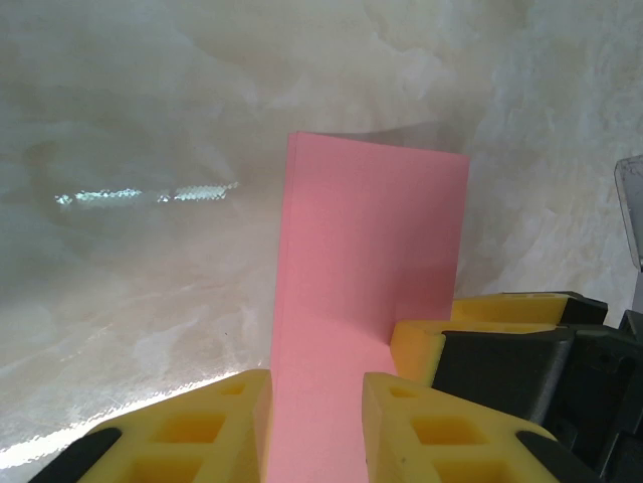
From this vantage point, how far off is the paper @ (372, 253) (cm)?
16.5 cm.
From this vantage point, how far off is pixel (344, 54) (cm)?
15.2 cm.
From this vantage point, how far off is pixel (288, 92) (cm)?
14.1 cm.
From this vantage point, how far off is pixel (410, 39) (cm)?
17.1 cm.
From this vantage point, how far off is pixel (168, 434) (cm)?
6.8 cm.
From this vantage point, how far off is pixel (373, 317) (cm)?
16.8 cm.
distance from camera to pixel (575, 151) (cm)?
28.6 cm.
